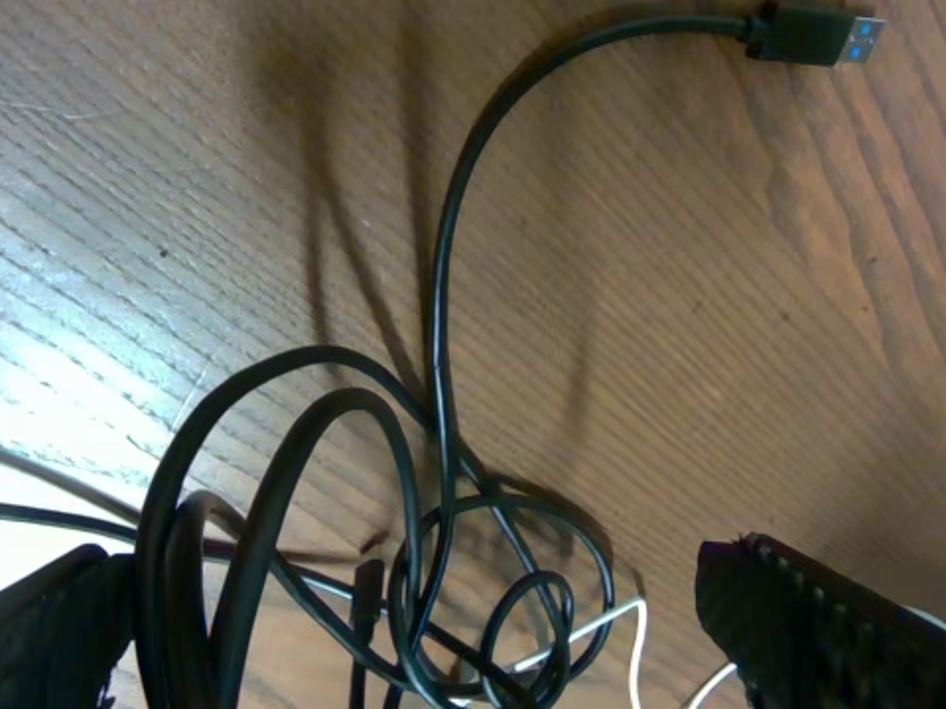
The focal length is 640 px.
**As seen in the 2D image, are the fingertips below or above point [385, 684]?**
In the 2D image, the fingertips are above point [385, 684].

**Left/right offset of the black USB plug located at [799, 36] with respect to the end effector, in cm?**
10.7cm to the right or so.

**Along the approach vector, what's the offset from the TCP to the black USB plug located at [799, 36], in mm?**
Approx. 132mm.

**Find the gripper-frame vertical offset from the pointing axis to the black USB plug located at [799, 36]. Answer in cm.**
It's 7.4cm up.

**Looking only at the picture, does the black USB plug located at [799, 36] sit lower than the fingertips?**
No.

